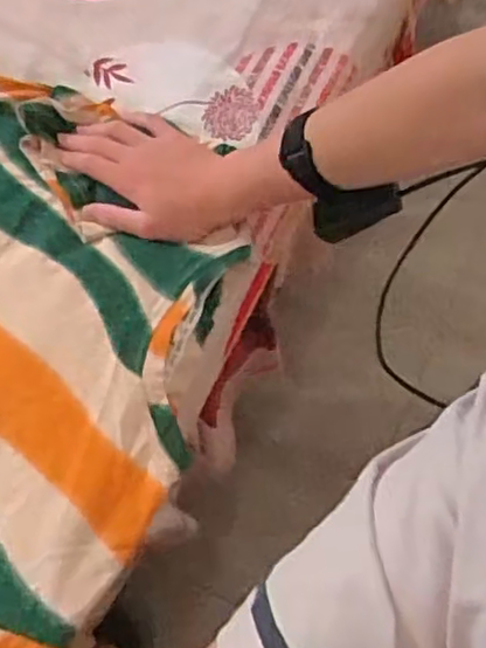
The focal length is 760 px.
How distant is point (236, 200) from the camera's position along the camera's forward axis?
61.4cm

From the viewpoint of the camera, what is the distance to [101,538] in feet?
1.80

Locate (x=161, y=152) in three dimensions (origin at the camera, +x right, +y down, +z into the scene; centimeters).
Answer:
(-7.1, -15.0, 65.5)

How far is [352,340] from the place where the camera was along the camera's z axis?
1188mm

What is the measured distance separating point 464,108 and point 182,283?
0.27m

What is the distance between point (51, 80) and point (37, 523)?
413 mm

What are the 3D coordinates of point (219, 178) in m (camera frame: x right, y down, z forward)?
(-0.020, -0.120, 0.618)

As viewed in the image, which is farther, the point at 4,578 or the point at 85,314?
the point at 85,314

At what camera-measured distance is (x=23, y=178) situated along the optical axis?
67.0 centimetres

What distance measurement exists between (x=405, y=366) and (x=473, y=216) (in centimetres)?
25.3

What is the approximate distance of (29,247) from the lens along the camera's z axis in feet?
2.10

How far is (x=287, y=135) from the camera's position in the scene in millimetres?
565

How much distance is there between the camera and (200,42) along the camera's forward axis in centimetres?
72.9

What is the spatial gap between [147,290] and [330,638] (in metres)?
0.29

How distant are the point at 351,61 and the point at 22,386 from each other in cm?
43.7

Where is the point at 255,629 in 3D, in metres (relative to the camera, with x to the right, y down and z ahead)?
(0.008, 0.198, 0.513)

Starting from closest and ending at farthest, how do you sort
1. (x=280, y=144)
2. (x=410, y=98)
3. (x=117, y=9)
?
(x=410, y=98) → (x=280, y=144) → (x=117, y=9)

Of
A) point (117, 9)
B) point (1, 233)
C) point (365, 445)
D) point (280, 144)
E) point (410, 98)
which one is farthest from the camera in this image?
point (365, 445)

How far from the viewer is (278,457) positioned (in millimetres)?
1187

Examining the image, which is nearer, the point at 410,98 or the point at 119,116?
the point at 410,98

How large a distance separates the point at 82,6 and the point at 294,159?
0.33 meters

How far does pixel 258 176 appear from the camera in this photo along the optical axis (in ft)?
1.97
